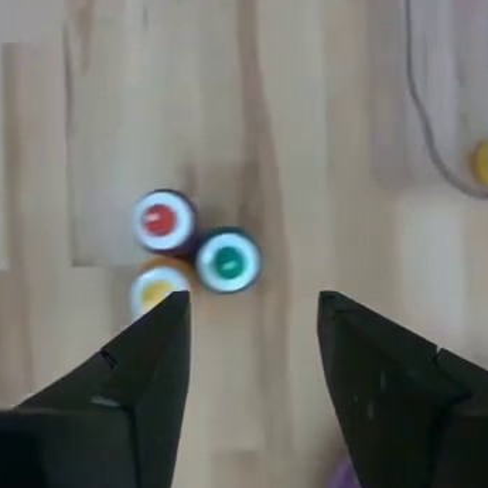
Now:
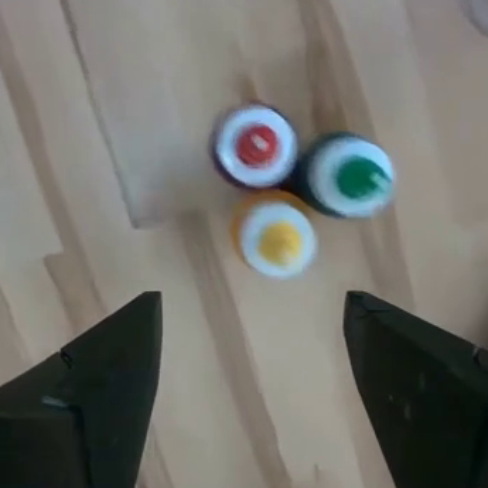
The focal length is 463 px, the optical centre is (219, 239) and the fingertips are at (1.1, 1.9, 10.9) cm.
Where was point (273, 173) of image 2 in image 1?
[168, 243]
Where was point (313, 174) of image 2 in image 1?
[200, 252]
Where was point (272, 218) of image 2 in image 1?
[160, 277]
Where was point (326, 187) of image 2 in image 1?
[205, 264]
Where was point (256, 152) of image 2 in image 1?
[157, 224]
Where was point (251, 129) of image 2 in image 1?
[159, 206]
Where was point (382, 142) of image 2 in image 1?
[289, 247]
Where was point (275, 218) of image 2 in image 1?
[162, 278]
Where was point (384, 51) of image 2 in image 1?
[305, 181]
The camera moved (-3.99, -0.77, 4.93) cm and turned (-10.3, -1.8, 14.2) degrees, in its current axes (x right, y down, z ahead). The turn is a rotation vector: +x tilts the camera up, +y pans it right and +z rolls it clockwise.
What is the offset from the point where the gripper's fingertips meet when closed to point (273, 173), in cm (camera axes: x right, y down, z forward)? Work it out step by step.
Same point in image 1: (168, 243)
Lens distortion: small
With the camera's turn undone = (168, 243) rotated by (10.3, 1.8, -14.2) degrees = (174, 171)
Parallax in x = 174 - 273 = -99 px
Pixels from centre = 174 - 219 = -45 px
Depth = (focal length * move right - pixels from centre * move ahead) / parallax = (463 * (-3.99) - (-45) * 4.93) / (-99) = (-1847.37 - (-221.85)) / (-99) = -1625.52 / (-99) = 16.4 cm
Right of the camera = (x - centre x) * depth / focal length = (273 - 219) * 16.4 / 463 = 1.9 cm
Down from the camera = (y - centre y) * depth / focal length = (173 - 239) * 16.4 / 463 = -2.3 cm
Offset = (right, down, depth) - fingertips = (1.9, -2.3, 16.4) - (1.1, 1.9, 10.9) = (0.8, -4.2, 5.5) cm
Between the fingers? no
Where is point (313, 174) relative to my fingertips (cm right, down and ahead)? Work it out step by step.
Same point in image 1: (200, 252)
Lens distortion: small
With the camera's turn undone = (200, 252) rotated by (10.3, 1.8, -14.2) degrees = (208, 172)
Parallax in x = 208 - 313 = -105 px
Pixels from centre = 208 - 219 = -11 px
Depth = (focal length * move right - pixels from centre * move ahead) / parallax = (463 * (-3.99) - (-11) * 4.93) / (-105) = (-1847.37 - (-54.23)) / (-105) = -1793.14 / (-105) = 17.1 cm
Right of the camera = (x - centre x) * depth / focal length = (313 - 219) * 17.1 / 463 = 3.5 cm
Down from the camera = (y - centre y) * depth / focal length = (174 - 239) * 17.1 / 463 = -2.4 cm
Offset = (right, down, depth) - fingertips = (3.5, -2.4, 17.1) - (1.1, 1.9, 10.9) = (2.4, -4.3, 6.2) cm
Between the fingers? no
